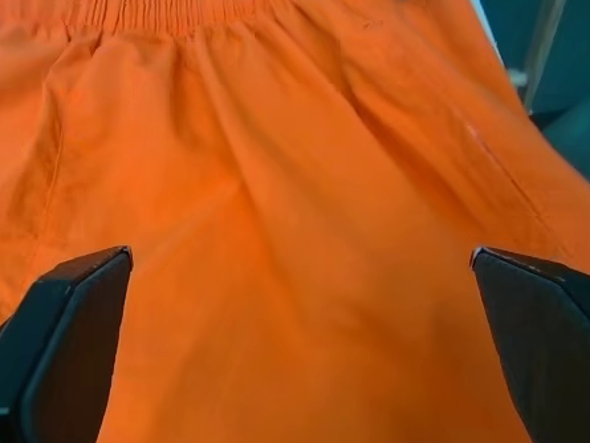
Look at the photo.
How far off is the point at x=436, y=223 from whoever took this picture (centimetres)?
Around 16.3 cm.
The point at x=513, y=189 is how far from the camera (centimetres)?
16.5 cm, roughly.
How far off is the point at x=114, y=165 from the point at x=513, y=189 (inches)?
About 5.4 in, straight-line.
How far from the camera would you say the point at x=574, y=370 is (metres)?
Around 0.076 m.
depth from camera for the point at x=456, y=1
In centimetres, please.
About 21.1 cm from the camera.
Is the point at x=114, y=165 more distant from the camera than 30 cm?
No
